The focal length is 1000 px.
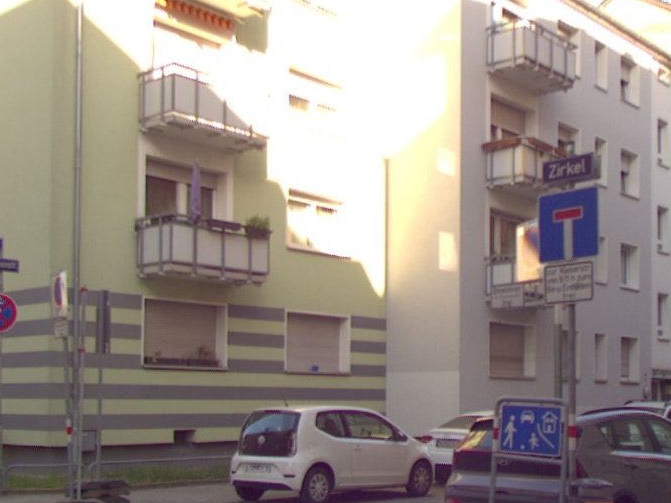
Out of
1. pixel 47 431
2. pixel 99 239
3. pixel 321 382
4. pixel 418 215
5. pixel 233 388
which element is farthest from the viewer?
pixel 418 215

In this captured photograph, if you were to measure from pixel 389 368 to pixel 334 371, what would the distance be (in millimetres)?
1634

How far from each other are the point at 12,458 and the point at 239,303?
5.54m

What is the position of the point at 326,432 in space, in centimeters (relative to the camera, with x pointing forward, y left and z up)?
(1465, 13, -261)

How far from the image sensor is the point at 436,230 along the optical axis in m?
24.0

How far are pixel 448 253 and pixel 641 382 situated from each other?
9.95 meters

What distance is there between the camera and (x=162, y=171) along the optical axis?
2053 centimetres

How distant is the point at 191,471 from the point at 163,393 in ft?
6.94

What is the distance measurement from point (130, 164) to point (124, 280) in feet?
7.19

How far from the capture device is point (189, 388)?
65.7 feet

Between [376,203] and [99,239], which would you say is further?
[376,203]

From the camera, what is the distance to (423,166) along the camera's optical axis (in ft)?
80.2

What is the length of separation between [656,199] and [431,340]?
11871 millimetres

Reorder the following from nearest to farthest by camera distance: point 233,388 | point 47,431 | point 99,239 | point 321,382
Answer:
point 47,431
point 99,239
point 233,388
point 321,382

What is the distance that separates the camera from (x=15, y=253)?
18.8m

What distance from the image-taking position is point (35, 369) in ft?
59.1

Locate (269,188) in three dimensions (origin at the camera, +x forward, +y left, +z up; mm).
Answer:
(22276, 1437, 1323)

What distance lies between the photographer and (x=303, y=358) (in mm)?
22928

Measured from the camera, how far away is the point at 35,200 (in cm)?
1853

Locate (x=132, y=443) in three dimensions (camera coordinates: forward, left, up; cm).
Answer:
(1889, 388, -356)

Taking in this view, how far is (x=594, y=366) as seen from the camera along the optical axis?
27.9 metres

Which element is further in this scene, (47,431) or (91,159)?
(91,159)

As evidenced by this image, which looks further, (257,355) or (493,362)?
(493,362)
